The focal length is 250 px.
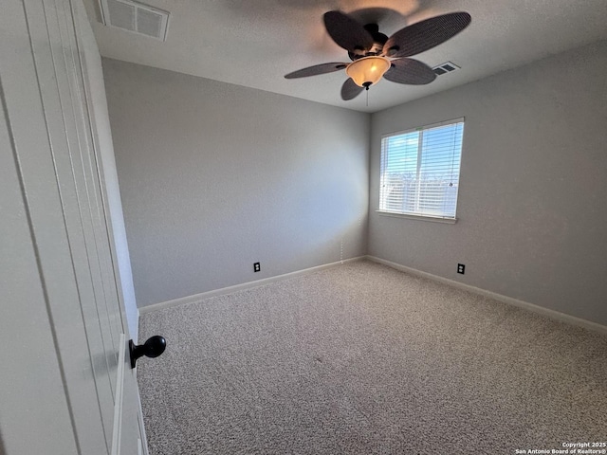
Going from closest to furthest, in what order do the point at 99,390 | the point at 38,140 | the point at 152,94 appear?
the point at 38,140 → the point at 99,390 → the point at 152,94

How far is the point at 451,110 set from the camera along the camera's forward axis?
2.89 meters

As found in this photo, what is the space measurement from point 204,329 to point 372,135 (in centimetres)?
345

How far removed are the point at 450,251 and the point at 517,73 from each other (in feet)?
6.19

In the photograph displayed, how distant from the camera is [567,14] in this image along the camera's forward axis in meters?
1.65

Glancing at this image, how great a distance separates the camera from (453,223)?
2994mm

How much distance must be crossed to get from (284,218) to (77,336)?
9.77 feet

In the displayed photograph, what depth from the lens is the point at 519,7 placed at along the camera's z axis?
158 cm

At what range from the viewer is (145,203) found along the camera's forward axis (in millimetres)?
2424

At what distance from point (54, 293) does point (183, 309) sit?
267 centimetres

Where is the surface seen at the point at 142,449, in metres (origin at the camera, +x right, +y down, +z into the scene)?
(-0.46, 0.63, 0.72)

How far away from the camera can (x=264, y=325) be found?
228 centimetres

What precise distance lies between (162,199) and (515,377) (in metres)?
3.16

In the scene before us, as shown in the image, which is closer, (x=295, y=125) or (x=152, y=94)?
(x=152, y=94)

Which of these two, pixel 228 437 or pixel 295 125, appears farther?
pixel 295 125

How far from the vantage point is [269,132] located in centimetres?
300

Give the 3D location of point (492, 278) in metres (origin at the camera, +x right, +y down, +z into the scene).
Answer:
(2.03, 0.55, 2.70)

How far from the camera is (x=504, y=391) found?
153 centimetres

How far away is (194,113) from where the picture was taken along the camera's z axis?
255cm

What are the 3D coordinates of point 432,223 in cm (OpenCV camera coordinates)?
(165, -5, 323)

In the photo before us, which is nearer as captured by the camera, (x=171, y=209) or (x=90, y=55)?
(x=90, y=55)

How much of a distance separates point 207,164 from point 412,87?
2422 millimetres

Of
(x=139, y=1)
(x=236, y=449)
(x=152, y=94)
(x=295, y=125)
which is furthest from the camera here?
(x=295, y=125)
